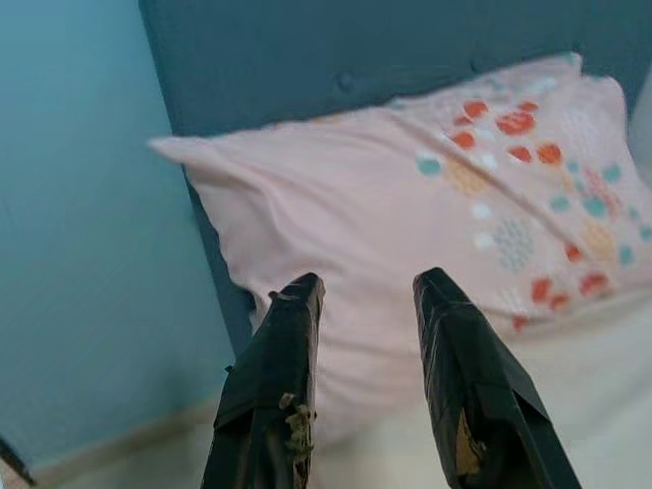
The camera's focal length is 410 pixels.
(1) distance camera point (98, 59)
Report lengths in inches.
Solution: Close to 19.4 inches.
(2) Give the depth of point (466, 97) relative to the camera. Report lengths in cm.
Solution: Point (466, 97) sits about 55.5 centimetres away.
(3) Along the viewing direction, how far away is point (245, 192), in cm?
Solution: About 44.8 centimetres.
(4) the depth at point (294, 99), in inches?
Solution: About 20.9 inches.
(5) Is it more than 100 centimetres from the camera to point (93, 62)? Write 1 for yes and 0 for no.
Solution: 0
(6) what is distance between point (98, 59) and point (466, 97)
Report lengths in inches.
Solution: About 18.3 inches.
